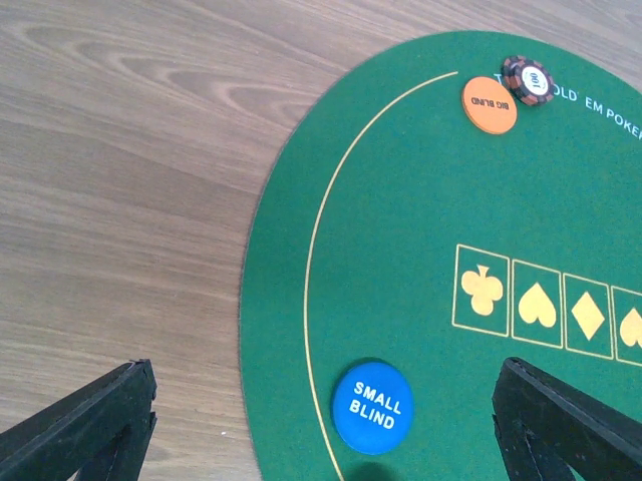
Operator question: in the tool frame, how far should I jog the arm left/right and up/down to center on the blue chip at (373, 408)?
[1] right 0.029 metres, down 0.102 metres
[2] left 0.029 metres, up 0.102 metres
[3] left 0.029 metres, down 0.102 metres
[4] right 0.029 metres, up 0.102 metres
[1]
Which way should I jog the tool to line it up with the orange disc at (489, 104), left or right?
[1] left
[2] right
[2]
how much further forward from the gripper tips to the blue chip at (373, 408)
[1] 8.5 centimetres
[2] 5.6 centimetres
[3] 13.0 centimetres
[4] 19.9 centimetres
[1]
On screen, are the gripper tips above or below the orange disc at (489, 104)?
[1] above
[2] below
[2]
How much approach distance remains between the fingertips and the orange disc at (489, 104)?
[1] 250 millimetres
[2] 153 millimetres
[1]
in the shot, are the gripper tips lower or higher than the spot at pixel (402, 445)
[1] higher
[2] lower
[1]
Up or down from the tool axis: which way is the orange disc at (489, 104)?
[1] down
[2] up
[2]
